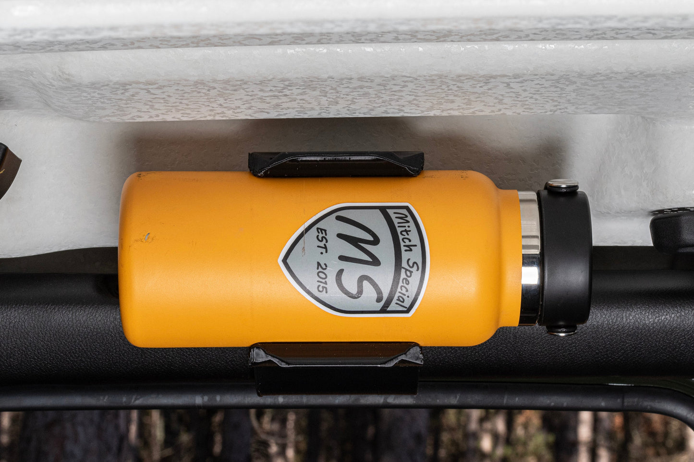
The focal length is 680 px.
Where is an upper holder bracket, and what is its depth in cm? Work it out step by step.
Location: (336, 164)
Opposite edges: (249, 164), (423, 163)
Apparent size = sqrt((423 - 249)^2 + (164 - 163)^2) = 174 px
Real size: about 9.0 cm
Depth = focal length * real size / apparent size = 680 * 9.0 / 174 = 35.2 cm
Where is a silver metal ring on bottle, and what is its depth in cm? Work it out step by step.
Location: (531, 259)
Opposite edges: (529, 191), (531, 324)
Apparent size = sqrt((531 - 529)^2 + (324 - 191)^2) = 133 px
Real size: about 6.8 cm
Depth = focal length * real size / apparent size = 680 * 6.8 / 133 = 34.8 cm
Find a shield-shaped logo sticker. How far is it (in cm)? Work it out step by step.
Location: (360, 259)
Opposite edges: (278, 261), (428, 259)
Apparent size = sqrt((428 - 278)^2 + (261 - 259)^2) = 150 px
Real size: about 7.3 cm
Depth = focal length * real size / apparent size = 680 * 7.3 / 150 = 33.1 cm
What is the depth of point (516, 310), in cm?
35.0
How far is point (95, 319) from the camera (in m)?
0.410
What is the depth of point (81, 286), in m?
0.411
